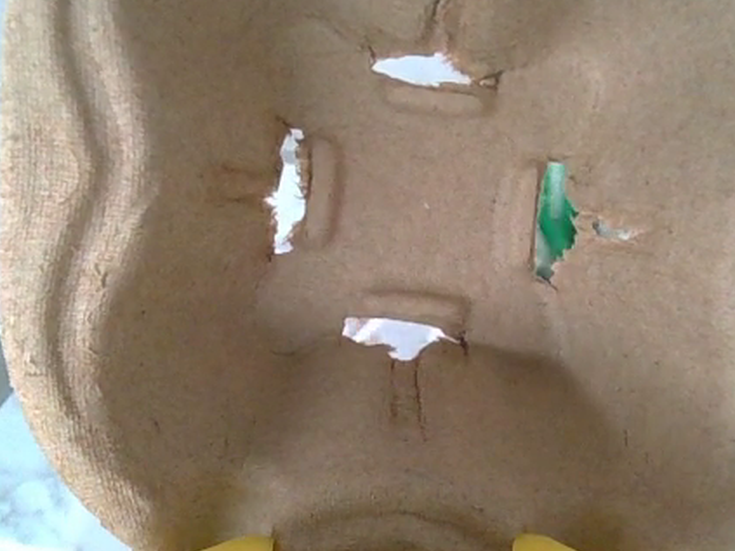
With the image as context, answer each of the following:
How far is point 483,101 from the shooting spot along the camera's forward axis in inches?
4.07

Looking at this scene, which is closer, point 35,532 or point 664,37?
point 664,37

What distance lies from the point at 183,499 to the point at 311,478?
1.7 cm

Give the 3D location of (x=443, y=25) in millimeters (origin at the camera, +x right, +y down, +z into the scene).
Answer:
(11, -35, 96)

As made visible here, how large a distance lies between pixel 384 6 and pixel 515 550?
74 mm

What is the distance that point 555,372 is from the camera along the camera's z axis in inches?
4.25

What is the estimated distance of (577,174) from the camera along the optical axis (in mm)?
102

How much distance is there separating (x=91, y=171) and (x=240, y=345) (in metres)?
0.035

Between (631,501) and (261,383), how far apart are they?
0.055 meters

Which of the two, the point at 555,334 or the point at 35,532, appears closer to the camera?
the point at 555,334

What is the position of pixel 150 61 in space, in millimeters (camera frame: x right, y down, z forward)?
(-26, -25, 83)

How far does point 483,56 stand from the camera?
99 mm

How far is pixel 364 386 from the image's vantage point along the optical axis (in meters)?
0.105

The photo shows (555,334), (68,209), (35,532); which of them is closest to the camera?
(68,209)

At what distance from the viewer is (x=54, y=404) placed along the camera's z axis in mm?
82

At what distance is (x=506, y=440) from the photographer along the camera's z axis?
0.315ft

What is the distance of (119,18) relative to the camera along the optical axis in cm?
8.0

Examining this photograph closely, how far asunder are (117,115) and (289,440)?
4.7 centimetres

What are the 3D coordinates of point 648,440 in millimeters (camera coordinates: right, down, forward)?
(39, 23, 93)

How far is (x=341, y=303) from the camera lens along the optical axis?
11.1 centimetres

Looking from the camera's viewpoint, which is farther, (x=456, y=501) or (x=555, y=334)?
(x=555, y=334)

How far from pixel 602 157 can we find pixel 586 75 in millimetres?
12

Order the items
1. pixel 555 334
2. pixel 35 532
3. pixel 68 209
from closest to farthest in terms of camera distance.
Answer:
1. pixel 68 209
2. pixel 555 334
3. pixel 35 532
